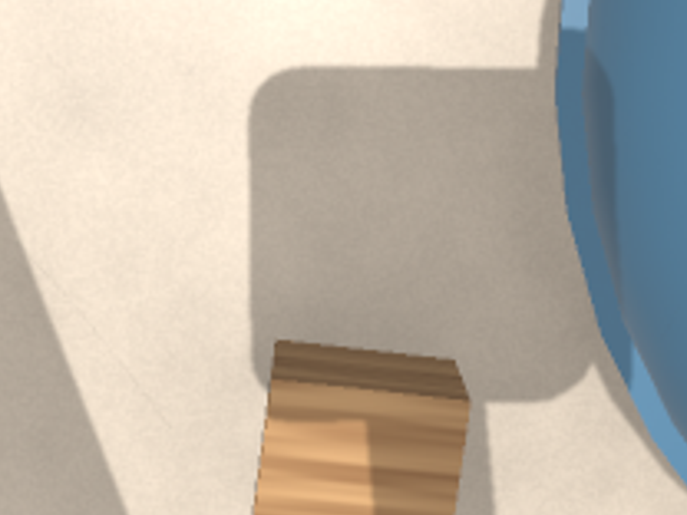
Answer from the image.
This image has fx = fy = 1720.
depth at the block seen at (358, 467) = 9.1 inches.
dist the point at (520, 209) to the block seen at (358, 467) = 1.9 inches.
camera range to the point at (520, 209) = 10.0 inches.
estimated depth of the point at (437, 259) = 10.0 inches.
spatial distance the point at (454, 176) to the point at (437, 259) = 0.5 inches.
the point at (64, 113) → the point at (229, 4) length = 1.1 inches.
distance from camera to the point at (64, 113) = 9.9 inches.
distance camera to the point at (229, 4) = 9.8 inches.
